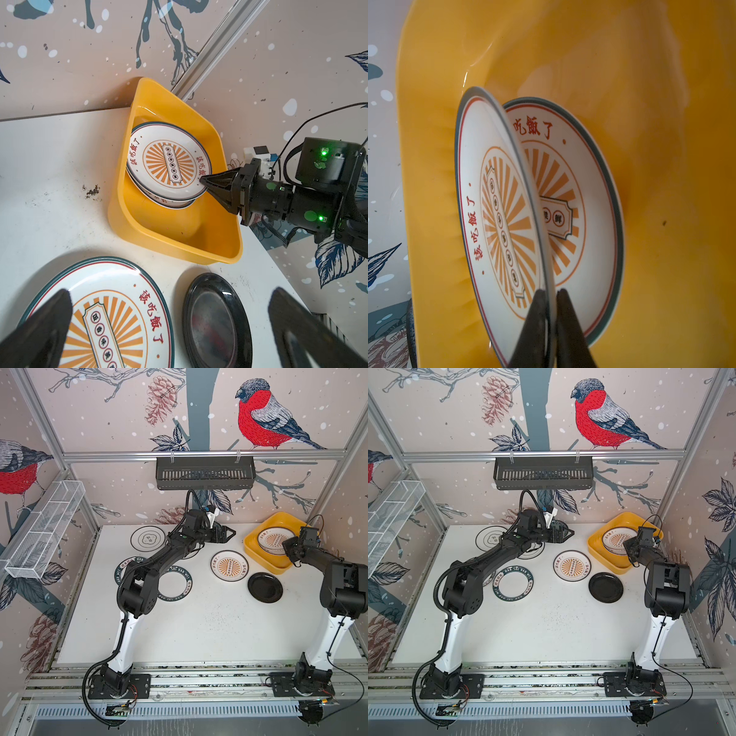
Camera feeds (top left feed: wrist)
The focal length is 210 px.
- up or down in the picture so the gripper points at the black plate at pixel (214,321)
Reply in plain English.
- Going by the hand-eye camera, the hand must shift toward the black plate at pixel (214,321) down.
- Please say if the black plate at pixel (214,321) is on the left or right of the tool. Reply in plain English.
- Relative to the end effector, the black plate at pixel (214,321) falls on the right.
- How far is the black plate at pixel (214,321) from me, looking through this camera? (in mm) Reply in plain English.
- The range from the camera to the black plate at pixel (214,321) is 333 mm.
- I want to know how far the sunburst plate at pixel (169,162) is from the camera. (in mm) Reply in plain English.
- The sunburst plate at pixel (169,162) has a depth from the camera of 426 mm.
